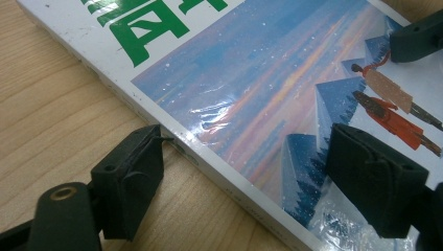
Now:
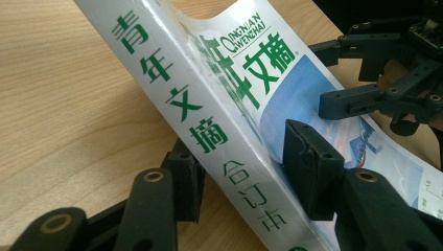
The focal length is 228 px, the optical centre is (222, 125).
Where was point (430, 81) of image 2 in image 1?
out of view
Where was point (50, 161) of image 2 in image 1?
[19, 98]
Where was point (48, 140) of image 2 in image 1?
[16, 81]
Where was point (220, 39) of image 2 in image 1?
out of view
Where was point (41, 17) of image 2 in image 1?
out of view
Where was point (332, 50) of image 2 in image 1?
out of view
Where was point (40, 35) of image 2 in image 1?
out of view
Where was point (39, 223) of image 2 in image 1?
on the gripper
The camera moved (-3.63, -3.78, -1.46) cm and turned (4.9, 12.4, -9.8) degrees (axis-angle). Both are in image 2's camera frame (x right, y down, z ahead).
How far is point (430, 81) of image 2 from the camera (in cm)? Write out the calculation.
Same point in image 1: out of view, so can't triangulate
Estimated depth: about 16.8 cm
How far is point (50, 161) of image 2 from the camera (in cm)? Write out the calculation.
Same point in image 1: (19, 98)
Lens distortion: small
Without the rotation = (19, 98) rotated by (-4.9, -12.4, 9.8) degrees = (-79, 66)
Parallax in x = -79 - 50 = -129 px
Pixels from centre = -79 - 222 = -301 px
Depth = (focal length * move right - pixels from centre * move ahead) / parallax = (228 * (-3.63) - (-301) * (-1.46)) / (-129) = (-827.64 - 439.46) / (-129) = -1267.1 / (-129) = 9.8 cm
